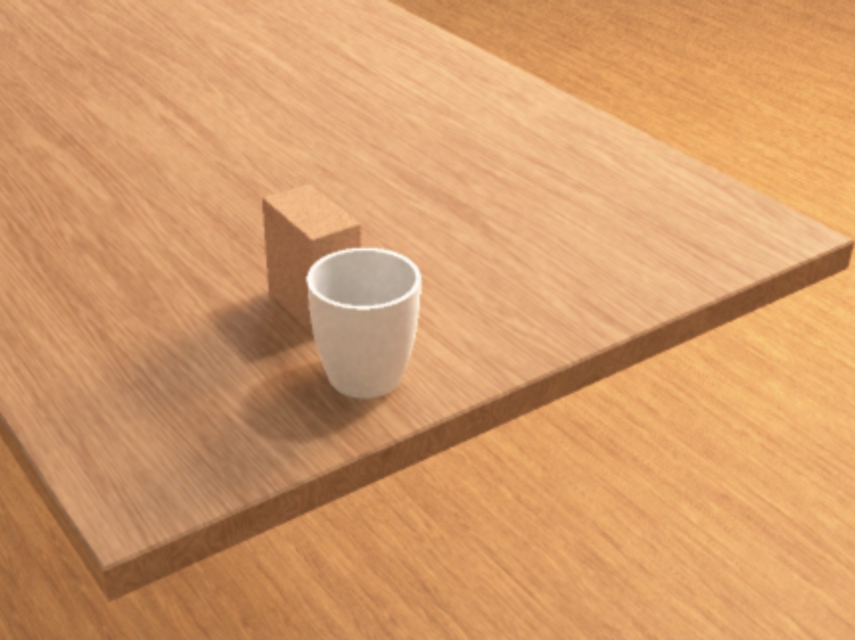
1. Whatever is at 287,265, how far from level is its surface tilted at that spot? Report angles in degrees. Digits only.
90
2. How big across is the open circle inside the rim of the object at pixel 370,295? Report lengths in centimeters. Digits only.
7
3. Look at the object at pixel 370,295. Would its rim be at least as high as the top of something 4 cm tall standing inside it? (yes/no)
Yes.
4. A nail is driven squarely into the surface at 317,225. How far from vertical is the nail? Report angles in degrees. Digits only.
1
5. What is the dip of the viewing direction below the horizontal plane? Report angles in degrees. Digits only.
34
